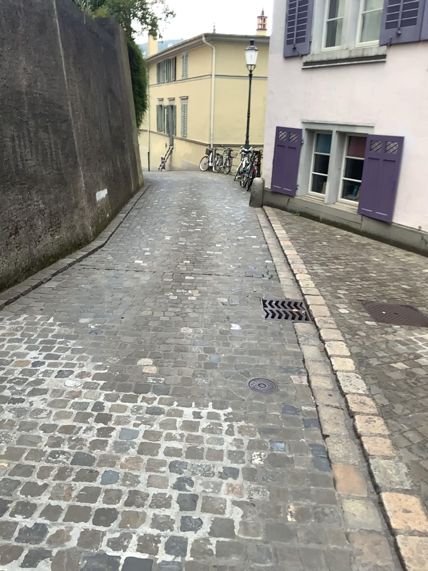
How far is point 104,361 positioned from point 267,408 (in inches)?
42.0

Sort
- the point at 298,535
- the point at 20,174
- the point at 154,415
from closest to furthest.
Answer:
the point at 298,535 → the point at 154,415 → the point at 20,174

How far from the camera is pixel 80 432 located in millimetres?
2256

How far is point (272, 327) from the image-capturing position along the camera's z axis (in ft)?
11.8

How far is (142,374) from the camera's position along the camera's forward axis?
9.28 feet

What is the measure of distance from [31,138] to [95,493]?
3463 millimetres

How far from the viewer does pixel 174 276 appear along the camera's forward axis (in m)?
4.68

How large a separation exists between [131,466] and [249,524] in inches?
22.6

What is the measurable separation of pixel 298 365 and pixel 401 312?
61.0 inches

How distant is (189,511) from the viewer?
6.03 feet

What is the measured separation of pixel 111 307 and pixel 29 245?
1.17m

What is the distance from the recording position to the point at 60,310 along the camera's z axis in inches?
147

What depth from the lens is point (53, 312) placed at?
3.67 meters

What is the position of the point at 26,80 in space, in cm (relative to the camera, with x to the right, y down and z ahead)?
(-168, -180, 427)

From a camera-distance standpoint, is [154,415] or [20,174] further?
[20,174]

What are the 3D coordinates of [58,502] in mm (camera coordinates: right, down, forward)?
(-604, 866, 1839)

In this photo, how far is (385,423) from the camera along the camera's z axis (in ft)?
7.91

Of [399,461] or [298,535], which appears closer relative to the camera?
[298,535]

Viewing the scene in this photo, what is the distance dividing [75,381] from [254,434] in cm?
107

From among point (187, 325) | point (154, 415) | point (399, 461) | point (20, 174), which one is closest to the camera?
point (399, 461)

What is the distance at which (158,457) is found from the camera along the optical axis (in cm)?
213

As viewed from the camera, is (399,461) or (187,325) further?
(187,325)

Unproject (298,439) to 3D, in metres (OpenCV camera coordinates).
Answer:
(0.42, 0.78, 2.30)
